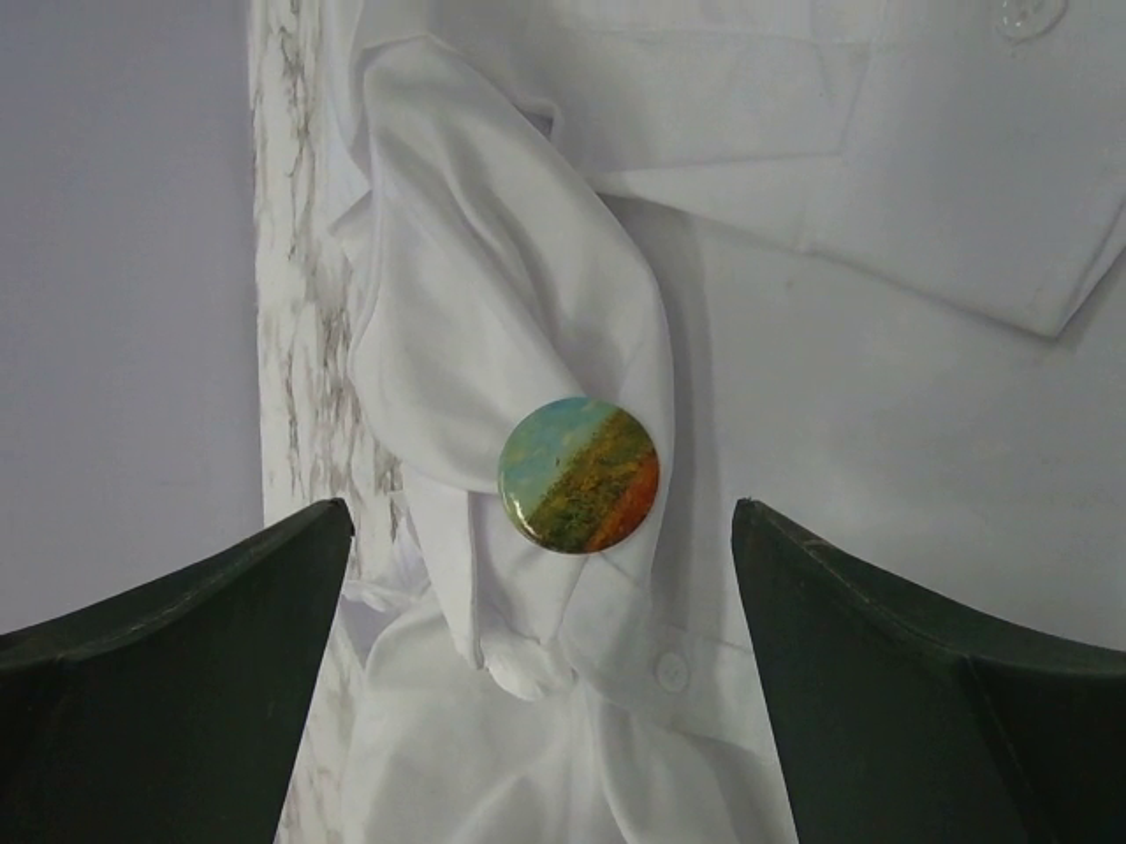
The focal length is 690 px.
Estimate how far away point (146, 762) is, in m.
0.079
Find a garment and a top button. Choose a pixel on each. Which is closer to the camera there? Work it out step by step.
Garment: pixel (943, 443), depth ≈ 14.8 cm
Top button: pixel (581, 470), depth ≈ 18.4 cm
Comparison: 14.8 < 18.4
Closer to the camera: garment
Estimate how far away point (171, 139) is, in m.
0.489
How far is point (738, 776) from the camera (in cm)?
19.5
